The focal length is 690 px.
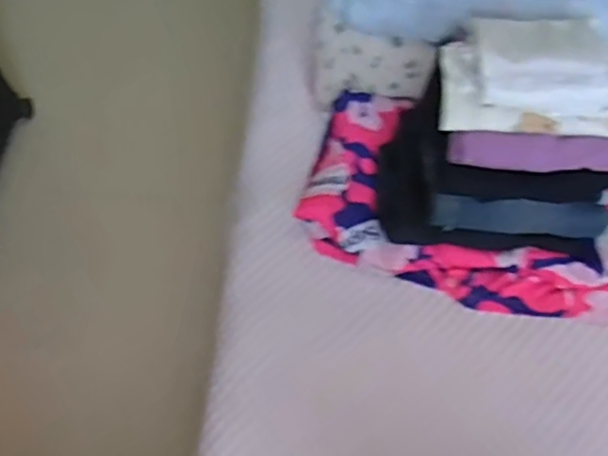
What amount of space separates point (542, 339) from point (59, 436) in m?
1.088

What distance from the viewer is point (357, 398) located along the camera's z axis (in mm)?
934

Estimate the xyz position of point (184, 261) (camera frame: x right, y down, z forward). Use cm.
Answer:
(-28.0, 7.8, 164.3)

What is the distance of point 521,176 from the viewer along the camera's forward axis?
36.38 inches

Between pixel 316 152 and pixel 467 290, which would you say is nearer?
pixel 467 290

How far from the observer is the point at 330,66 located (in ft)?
3.752

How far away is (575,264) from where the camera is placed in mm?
981

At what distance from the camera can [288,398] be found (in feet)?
3.026

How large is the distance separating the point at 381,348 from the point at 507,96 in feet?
1.262

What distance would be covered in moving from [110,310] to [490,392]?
97.5 cm

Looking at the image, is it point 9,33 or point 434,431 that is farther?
point 9,33

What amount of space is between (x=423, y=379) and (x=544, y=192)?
12.15 inches

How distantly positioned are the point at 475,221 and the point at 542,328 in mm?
185

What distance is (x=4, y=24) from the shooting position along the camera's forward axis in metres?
1.705

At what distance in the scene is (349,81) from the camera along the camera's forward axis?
1127mm

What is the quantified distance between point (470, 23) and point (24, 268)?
1136 mm

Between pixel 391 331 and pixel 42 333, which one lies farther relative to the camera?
pixel 42 333

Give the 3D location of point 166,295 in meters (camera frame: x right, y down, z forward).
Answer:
(-0.322, 0.158, 1.651)

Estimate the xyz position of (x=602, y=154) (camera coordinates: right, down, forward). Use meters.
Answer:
(0.404, -0.099, 0.903)

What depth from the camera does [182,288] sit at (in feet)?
5.412

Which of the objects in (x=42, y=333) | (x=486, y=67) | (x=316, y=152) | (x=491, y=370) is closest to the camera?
(x=486, y=67)

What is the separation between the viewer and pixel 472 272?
101.4 centimetres

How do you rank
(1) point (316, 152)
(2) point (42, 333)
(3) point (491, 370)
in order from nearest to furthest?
(3) point (491, 370) → (1) point (316, 152) → (2) point (42, 333)
